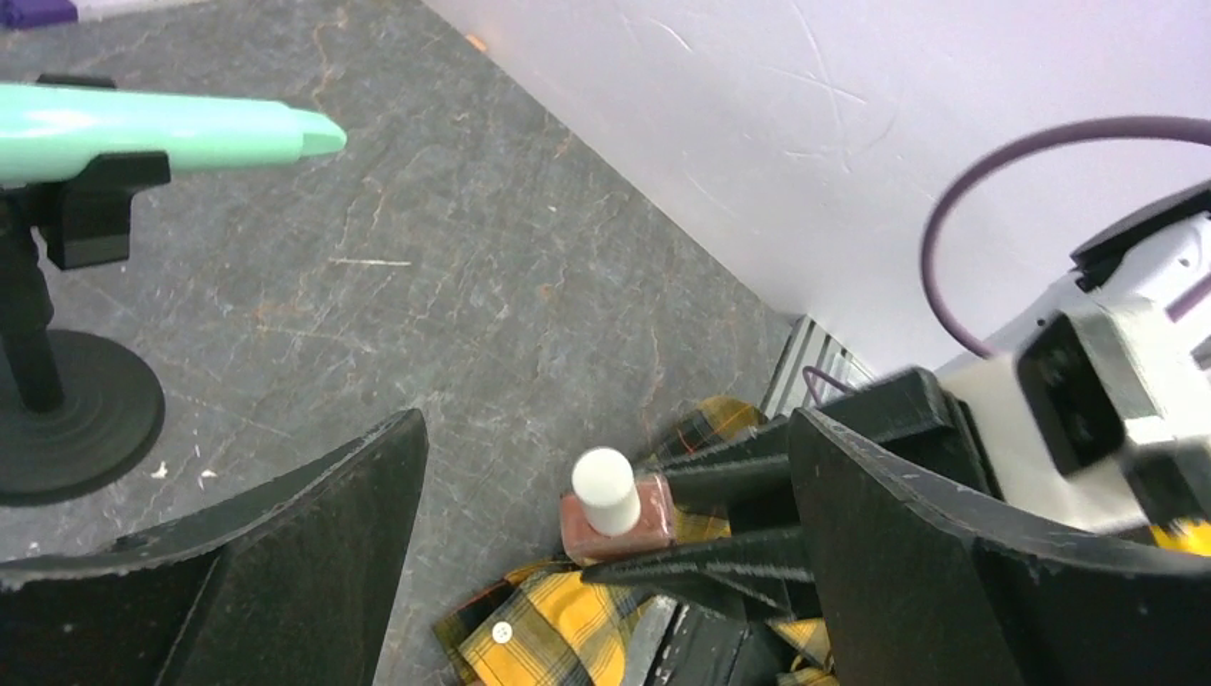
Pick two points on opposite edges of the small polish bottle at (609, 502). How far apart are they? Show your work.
Real size: about 3.5 cm
Opposite edges: (560, 513), (668, 490)
Size in the image = sqrt((668 - 560)^2 + (513 - 490)^2) = 110 px
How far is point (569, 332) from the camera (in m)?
0.618
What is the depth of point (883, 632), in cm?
9.8
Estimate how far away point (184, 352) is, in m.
0.422
